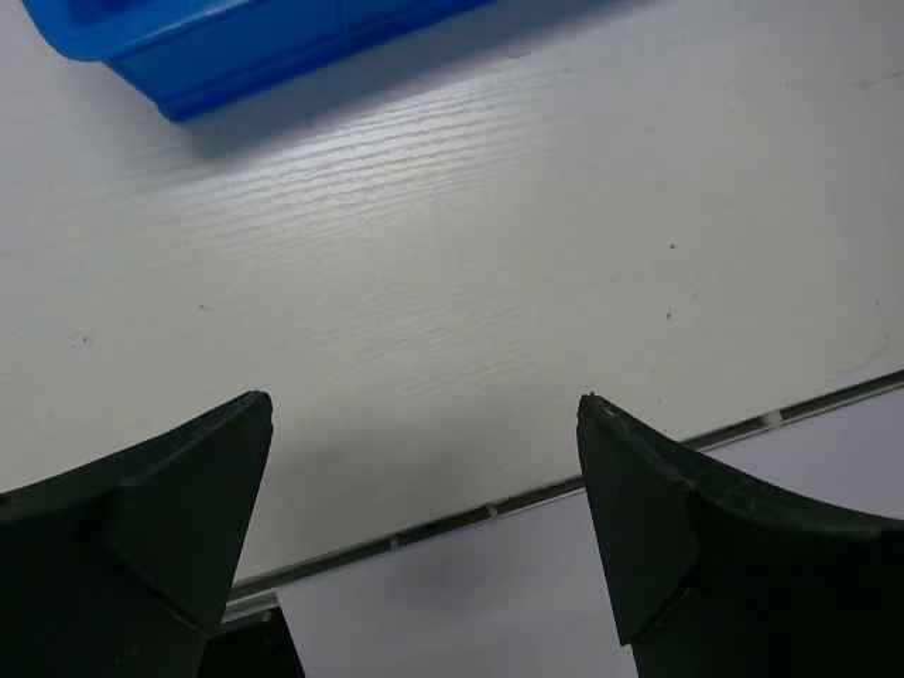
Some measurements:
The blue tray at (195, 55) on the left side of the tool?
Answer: yes
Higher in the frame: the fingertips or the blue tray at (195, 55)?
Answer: the blue tray at (195, 55)
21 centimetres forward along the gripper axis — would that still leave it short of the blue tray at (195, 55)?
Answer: no
